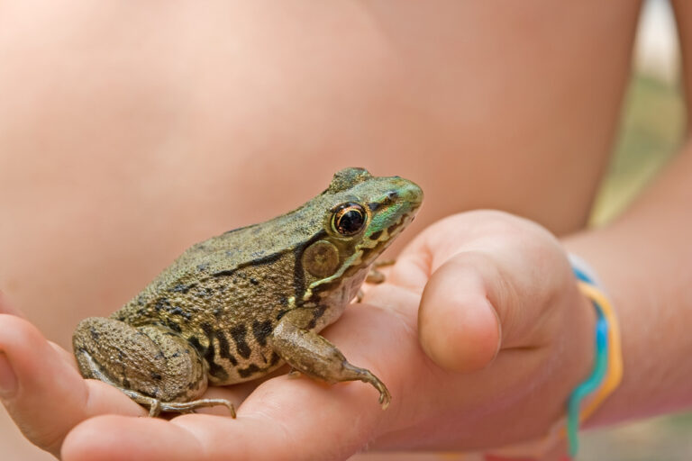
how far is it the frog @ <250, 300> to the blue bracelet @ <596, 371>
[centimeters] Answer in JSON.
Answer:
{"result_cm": 8.3}
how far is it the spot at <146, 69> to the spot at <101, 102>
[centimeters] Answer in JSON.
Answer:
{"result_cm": 1.2}
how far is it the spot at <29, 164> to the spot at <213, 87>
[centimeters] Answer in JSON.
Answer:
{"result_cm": 4.3}
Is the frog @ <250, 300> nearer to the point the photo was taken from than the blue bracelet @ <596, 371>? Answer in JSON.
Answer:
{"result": true}
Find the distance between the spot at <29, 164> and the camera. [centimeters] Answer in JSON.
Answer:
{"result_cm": 22.2}
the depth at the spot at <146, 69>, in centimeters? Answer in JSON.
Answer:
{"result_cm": 23.0}
